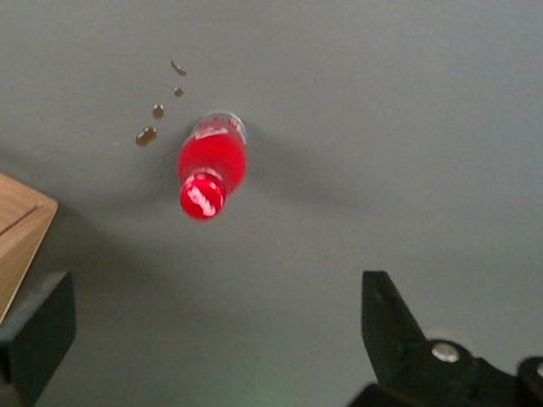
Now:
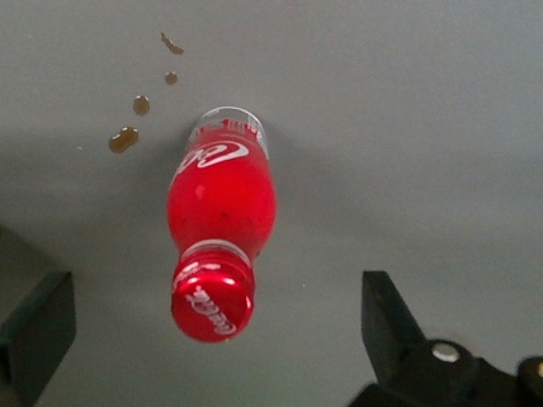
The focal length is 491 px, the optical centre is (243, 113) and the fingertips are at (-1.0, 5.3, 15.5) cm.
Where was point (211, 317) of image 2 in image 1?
[201, 205]
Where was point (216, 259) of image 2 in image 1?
[203, 175]
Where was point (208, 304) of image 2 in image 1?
[200, 197]
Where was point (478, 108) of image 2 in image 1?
[399, 107]
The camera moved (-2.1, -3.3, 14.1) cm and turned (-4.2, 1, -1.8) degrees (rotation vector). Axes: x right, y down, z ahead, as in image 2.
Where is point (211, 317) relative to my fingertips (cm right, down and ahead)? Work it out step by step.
Same point in image 1: (201, 205)
Lens distortion: small
Without the rotation = (201, 205) rotated by (4.2, -1, 1.8) degrees = (191, 167)
Parallax in y = 167 - 317 = -150 px
Pixels from centre = 167 - 113 = 54 px
Depth = (focal length * move down - pixels from centre * move ahead) / parallax = (491 * (-3.3) - 54 * 14.1) / (-150) = (-1620.3 - 761.4) / (-150) = -2381.7 / (-150) = 15.9 cm
Right of the camera = (x - centre x) * depth / focal length = (211 - 243) * 15.9 / 491 = -1.0 cm
Down from the camera = (y - centre y) * depth / focal length = (317 - 113) * 15.9 / 491 = 6.6 cm
From the fingertips = (right, down, depth) - fingertips = (-1.0, 6.6, 15.9) - (-1.0, 5.3, 15.5) = (0.0, 1.3, 0.4) cm
Would the fingertips close on that exact spot? maybe
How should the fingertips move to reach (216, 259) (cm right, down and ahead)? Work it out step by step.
Same point in image 1: (203, 175)
Lens distortion: small
Without the rotation = (203, 175) rotated by (4.2, -1, 1.8) degrees = (193, 137)
Parallax in y = 137 - 259 = -122 px
Pixels from centre = 137 - 113 = 24 px
Depth = (focal length * move down - pixels from centre * move ahead) / parallax = (491 * (-3.3) - 24 * 14.1) / (-122) = (-1620.3 - 338.4) / (-122) = -1958.7 / (-122) = 16.1 cm
Right of the camera = (x - centre x) * depth / focal length = (216 - 243) * 16.1 / 491 = -0.9 cm
Down from the camera = (y - centre y) * depth / focal length = (259 - 113) * 16.1 / 491 = 4.8 cm
From the fingertips = (right, down, depth) - fingertips = (-0.9, 4.8, 16.1) - (-1.0, 5.3, 15.5) = (0.1, -0.5, 0.6) cm
Would the fingertips close on that exact spot? maybe
